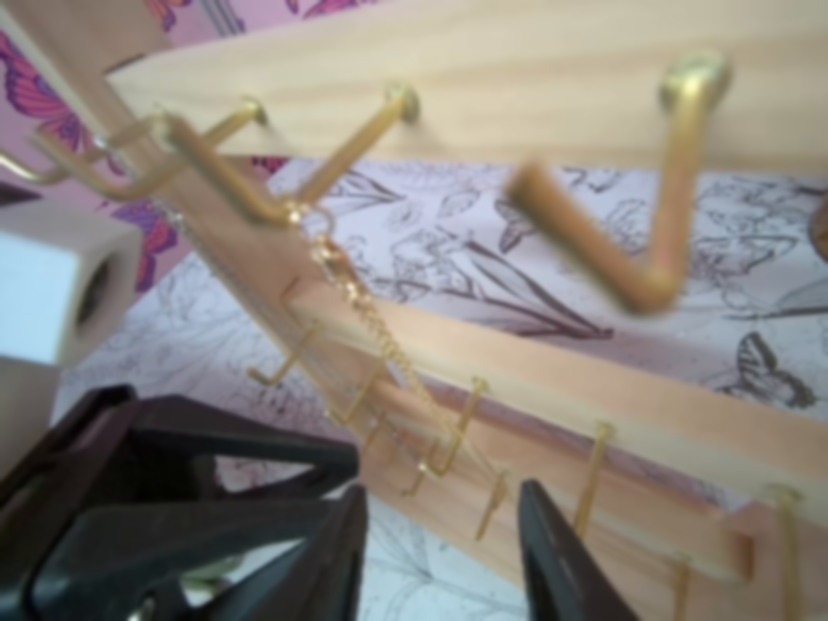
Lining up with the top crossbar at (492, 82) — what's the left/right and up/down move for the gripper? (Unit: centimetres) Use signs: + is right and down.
0.8, -9.3
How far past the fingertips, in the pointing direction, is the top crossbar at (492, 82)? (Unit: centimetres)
0.8
